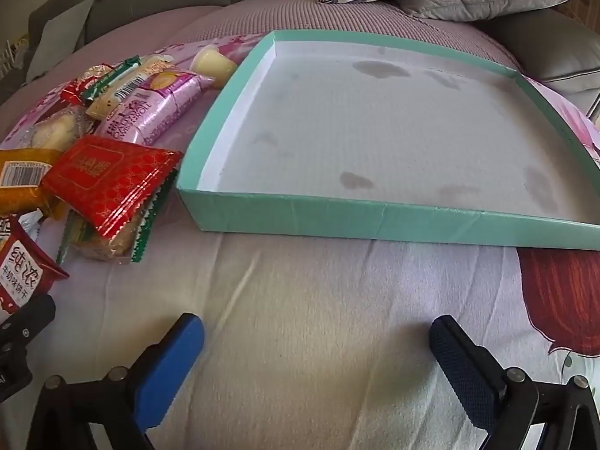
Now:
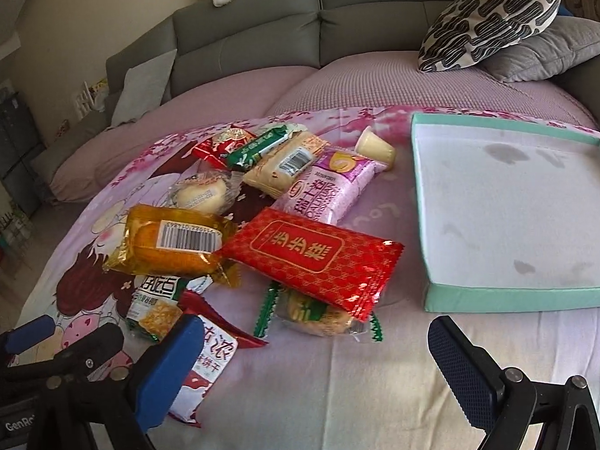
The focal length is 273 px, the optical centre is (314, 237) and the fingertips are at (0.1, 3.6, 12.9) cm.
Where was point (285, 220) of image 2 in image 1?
[92, 144]
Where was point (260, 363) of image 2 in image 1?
[55, 288]
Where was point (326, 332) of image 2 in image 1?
[101, 254]
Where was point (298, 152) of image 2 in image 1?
[136, 78]
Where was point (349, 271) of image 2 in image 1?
[112, 185]
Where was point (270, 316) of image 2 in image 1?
[67, 242]
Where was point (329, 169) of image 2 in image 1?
[148, 88]
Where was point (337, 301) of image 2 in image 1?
[91, 216]
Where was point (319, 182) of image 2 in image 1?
[134, 102]
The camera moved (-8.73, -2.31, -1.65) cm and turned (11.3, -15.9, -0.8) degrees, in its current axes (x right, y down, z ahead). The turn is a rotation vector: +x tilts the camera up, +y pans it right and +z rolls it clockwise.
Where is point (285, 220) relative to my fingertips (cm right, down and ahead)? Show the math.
In image 1: (92, 144)
Lens distortion: too large to triangulate
Depth by eye ~ 19.7 cm
Right of the camera = (x - centre x) * depth / focal length = (285 - 314) * 19.7 / 273 = -2.1 cm
Down from the camera = (y - centre y) * depth / focal length = (220 - 237) * 19.7 / 273 = -1.2 cm
From the fingertips = (right, down, depth) - fingertips = (-2.1, -1.2, 19.7) - (0.1, 3.6, 12.9) = (-2.2, -4.8, 6.8) cm
Would closing now pinch that exact spot? no
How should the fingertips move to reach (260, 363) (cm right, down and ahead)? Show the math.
In image 1: (55, 288)
Lens distortion: too large to triangulate
Depth by eye ~ 15.6 cm
Right of the camera ~ -3.3 cm
Down from the camera ~ 7.9 cm
From the fingertips = (right, down, depth) - fingertips = (-3.3, 7.9, 15.6) - (0.1, 3.6, 12.9) = (-3.4, 4.3, 2.7) cm
Would closing now pinch that exact spot? no
